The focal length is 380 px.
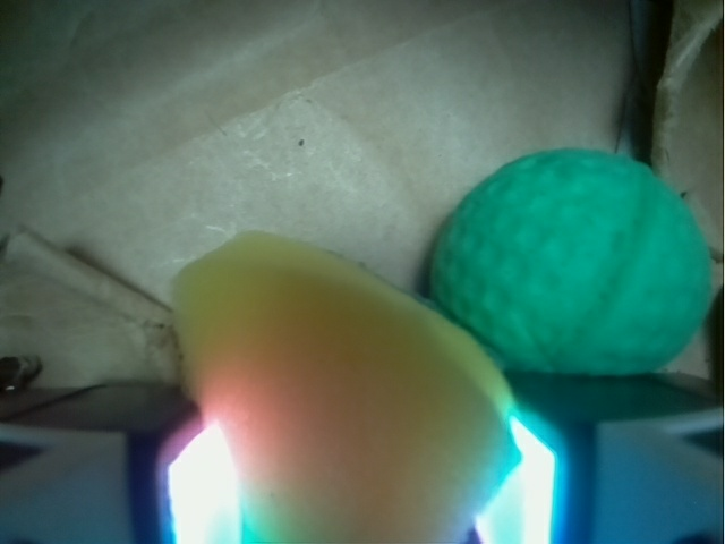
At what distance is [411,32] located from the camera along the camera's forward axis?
0.231ft

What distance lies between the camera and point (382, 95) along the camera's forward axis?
71mm

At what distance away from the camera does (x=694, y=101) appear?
74 millimetres

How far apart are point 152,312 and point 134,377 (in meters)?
0.012

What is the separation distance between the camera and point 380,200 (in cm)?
7.1

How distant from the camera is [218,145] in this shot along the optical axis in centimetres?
6.8

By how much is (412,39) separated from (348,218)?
37 millimetres

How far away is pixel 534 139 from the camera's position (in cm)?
7.4

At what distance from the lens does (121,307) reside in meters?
0.064

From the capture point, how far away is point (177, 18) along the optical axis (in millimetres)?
62

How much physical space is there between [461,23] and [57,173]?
8.2 cm

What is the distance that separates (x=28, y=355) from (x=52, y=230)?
2.3cm

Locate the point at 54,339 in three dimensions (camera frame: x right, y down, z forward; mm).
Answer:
(-52, 11, 63)

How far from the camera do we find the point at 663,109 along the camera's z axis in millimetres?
63

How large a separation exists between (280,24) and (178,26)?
0.018 metres

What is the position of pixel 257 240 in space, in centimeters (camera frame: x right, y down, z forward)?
(-1.6, -0.7, 6.8)

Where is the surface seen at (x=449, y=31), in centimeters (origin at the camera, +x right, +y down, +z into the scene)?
(2.1, -4.9, 7.1)

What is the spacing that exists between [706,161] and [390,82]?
0.074 metres
